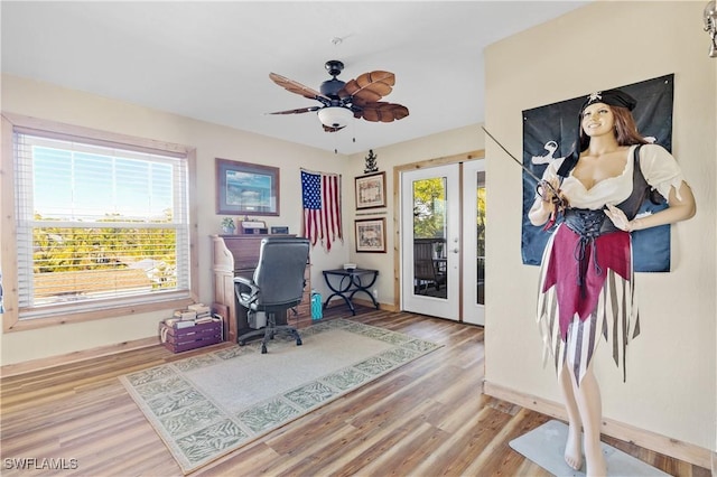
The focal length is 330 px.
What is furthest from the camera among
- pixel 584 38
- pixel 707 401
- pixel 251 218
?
pixel 251 218

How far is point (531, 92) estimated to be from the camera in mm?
2137

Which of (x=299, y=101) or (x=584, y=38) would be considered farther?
(x=299, y=101)

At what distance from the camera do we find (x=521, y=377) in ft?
7.27

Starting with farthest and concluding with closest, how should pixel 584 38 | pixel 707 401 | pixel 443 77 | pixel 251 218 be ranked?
pixel 251 218
pixel 443 77
pixel 584 38
pixel 707 401

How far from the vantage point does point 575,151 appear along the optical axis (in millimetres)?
1826

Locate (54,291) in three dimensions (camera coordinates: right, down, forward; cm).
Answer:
(-279, 49, 300)

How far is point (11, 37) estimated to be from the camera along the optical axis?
2.23 metres

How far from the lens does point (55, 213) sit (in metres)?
3.00

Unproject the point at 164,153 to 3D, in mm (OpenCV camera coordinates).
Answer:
(-2152, -937, 3613)

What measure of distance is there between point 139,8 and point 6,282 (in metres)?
2.54

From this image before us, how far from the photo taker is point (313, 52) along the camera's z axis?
2424mm

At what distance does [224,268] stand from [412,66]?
283cm

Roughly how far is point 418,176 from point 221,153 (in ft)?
8.71

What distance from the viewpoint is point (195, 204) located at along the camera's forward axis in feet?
12.6

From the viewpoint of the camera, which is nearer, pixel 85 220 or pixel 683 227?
pixel 683 227

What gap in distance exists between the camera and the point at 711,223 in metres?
1.61

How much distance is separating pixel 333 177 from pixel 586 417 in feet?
14.7

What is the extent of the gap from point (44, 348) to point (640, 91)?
4.80m

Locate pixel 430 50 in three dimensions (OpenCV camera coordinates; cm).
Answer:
(54, -139, 242)

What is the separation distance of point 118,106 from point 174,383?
2.74m

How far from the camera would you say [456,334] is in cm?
380

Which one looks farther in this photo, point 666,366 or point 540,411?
point 540,411
